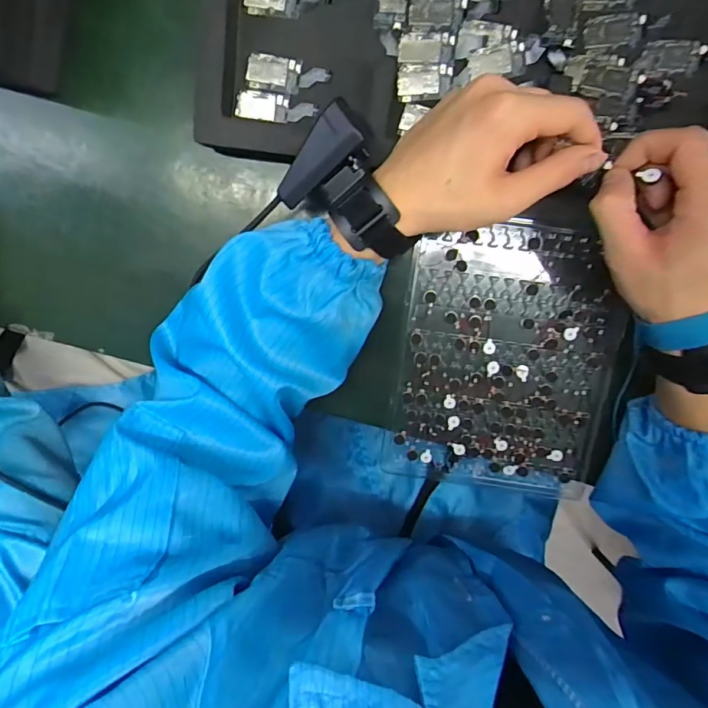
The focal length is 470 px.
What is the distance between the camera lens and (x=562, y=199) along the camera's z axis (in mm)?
335

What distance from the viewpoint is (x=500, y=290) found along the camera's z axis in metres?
0.371

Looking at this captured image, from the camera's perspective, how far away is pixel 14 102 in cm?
37.0

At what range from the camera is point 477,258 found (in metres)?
0.361

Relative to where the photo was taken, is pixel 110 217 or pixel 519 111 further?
pixel 110 217

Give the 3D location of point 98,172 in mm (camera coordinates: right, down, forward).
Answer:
(-205, -145, 377)

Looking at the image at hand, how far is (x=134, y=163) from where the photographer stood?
0.373 metres

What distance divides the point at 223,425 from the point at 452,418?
18.5 centimetres

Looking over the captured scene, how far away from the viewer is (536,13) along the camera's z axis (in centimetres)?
31.3

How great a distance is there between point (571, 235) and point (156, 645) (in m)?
0.354

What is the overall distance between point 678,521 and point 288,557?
0.924ft

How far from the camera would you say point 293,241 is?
0.300 m

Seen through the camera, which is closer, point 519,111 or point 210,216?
point 519,111

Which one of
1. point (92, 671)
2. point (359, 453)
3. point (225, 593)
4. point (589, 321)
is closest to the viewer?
point (92, 671)

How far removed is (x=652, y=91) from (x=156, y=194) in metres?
0.366

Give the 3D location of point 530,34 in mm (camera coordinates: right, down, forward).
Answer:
(118, -214, 316)

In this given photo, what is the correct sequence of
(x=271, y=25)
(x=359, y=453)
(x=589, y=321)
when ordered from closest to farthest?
(x=271, y=25) < (x=589, y=321) < (x=359, y=453)

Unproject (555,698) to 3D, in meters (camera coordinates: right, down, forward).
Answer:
(0.098, 0.168, 0.229)

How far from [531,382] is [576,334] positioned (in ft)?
0.165

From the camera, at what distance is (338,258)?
294 mm

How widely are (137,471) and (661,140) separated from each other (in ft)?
1.163

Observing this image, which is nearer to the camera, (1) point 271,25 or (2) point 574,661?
(2) point 574,661

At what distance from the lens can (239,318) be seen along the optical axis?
0.315 m
